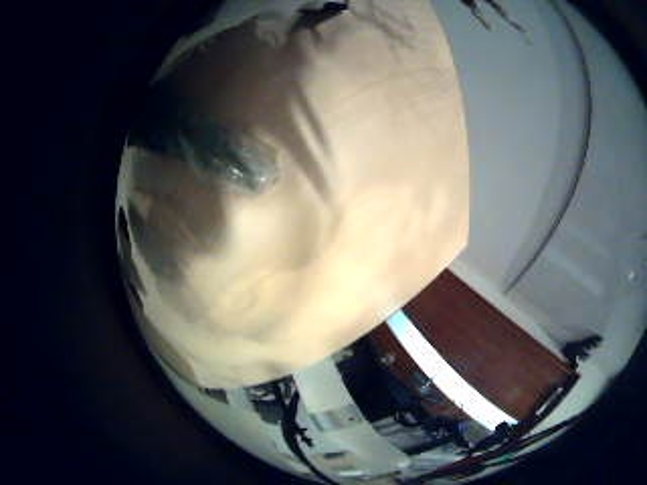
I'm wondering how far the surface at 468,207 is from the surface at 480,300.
53.3 inches

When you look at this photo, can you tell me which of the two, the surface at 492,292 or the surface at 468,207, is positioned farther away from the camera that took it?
the surface at 492,292

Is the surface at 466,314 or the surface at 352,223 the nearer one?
the surface at 352,223

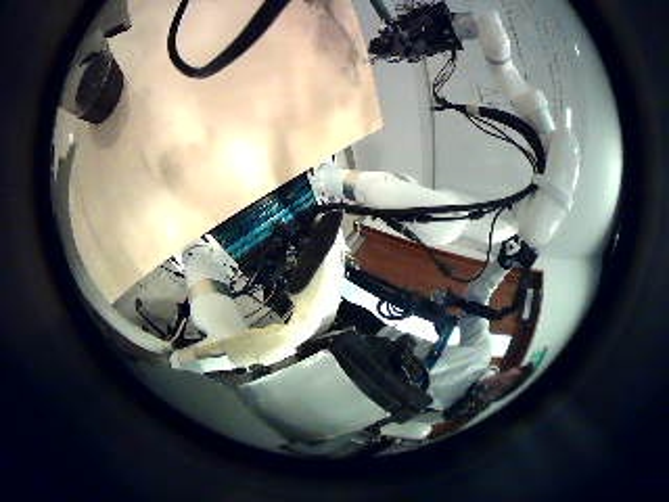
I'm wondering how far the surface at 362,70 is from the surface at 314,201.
22.0 inches

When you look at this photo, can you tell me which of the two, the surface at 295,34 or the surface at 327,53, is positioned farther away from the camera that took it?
the surface at 327,53

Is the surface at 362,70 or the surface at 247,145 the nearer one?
the surface at 247,145

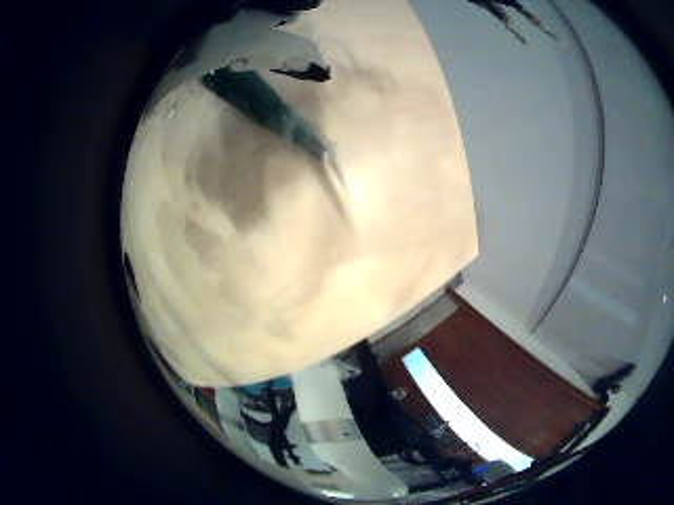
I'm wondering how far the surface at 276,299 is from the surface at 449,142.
9.1 inches

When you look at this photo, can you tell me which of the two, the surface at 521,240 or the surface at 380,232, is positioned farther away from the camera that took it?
the surface at 521,240

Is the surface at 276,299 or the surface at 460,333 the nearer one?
the surface at 276,299

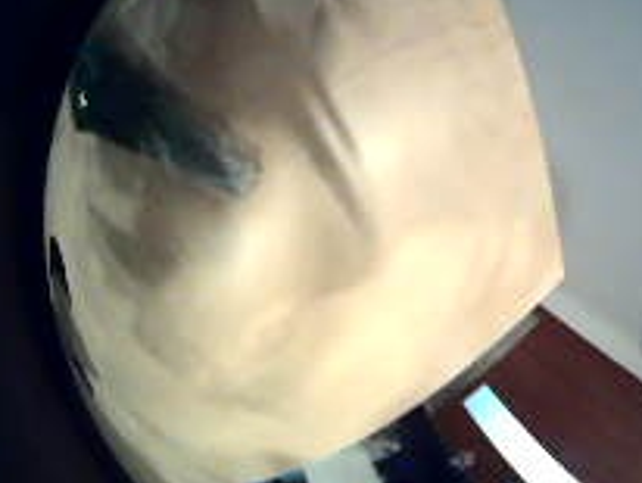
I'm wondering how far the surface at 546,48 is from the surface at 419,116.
24.8 inches

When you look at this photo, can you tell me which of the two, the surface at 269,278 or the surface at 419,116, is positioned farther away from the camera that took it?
the surface at 269,278

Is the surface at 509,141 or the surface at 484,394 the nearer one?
the surface at 509,141

